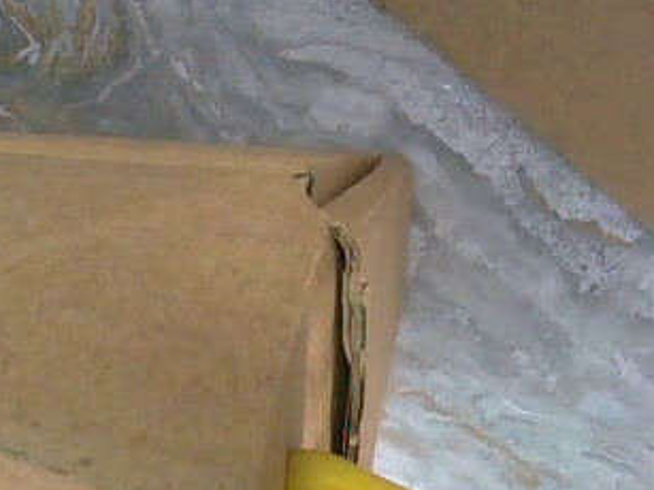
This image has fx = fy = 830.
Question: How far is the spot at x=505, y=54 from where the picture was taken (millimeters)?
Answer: 247

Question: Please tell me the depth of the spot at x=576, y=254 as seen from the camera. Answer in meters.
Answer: 0.258

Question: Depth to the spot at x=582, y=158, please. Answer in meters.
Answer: 0.250

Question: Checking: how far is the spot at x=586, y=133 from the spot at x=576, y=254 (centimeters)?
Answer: 3.7

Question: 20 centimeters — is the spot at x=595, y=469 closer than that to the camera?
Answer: No

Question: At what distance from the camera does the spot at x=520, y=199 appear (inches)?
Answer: 10.1

